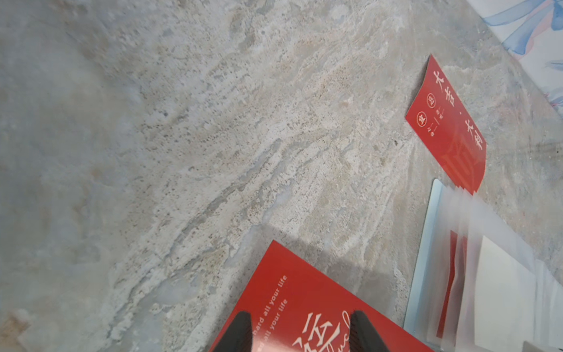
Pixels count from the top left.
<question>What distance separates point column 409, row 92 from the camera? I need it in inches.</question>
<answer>10.1 inches</answer>
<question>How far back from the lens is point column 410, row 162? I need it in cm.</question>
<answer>24.8 centimeters</answer>
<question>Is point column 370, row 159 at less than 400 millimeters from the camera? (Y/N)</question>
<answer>Y</answer>
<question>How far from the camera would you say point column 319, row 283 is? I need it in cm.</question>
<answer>16.7 centimeters</answer>
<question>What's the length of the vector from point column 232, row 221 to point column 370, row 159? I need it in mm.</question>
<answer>125 millimeters</answer>
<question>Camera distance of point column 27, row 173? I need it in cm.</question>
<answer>12.3 centimeters</answer>
